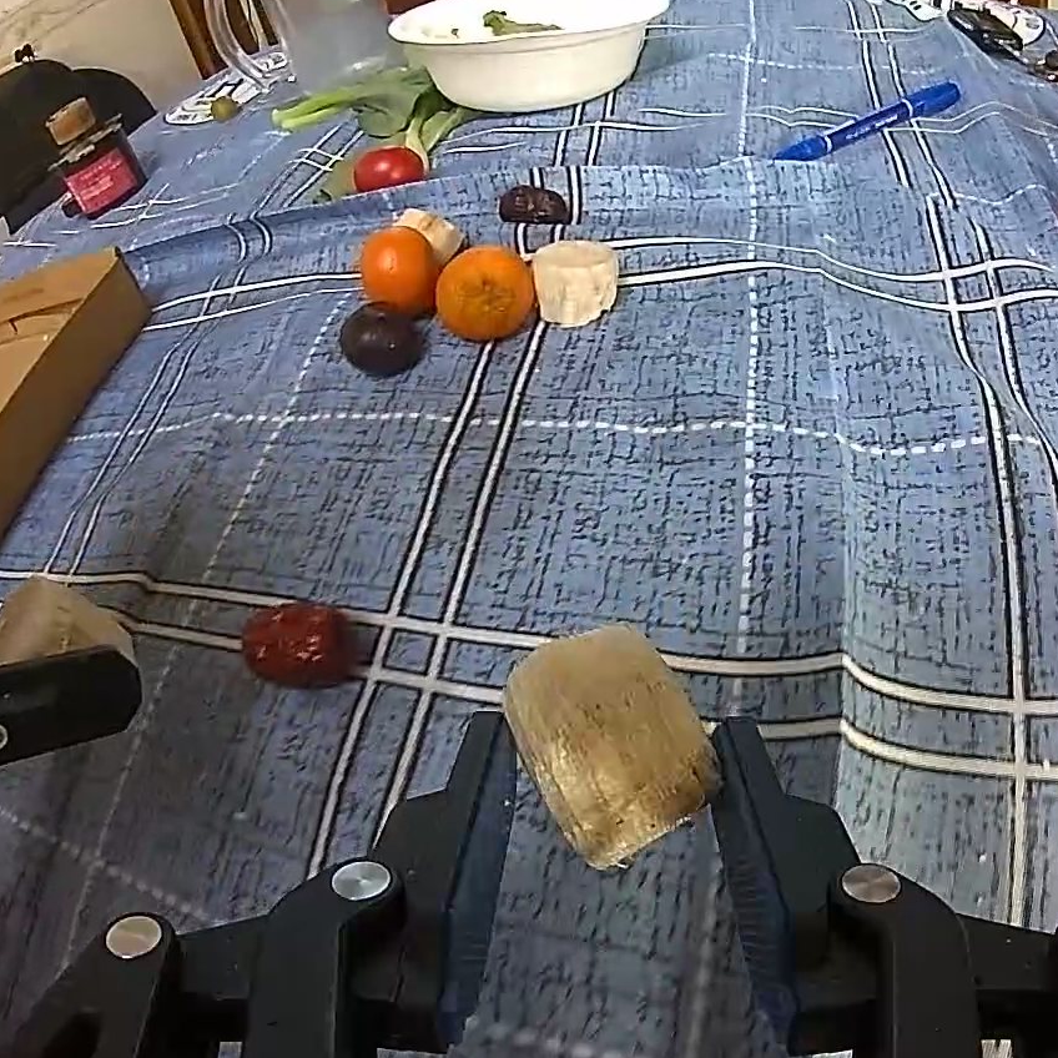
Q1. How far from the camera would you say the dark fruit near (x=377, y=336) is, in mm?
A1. It's 237 mm away.

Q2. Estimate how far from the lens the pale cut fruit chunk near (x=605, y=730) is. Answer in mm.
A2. Roughly 106 mm.

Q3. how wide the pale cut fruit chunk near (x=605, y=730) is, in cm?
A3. It's about 2.5 cm across.

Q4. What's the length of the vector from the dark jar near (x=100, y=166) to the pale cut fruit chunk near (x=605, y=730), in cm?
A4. Just about 56.3 cm.

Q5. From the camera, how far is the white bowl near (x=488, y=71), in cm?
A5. Roughly 33.2 cm from the viewpoint.

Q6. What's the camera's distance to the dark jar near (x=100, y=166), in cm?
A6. 41.8 cm from the camera.

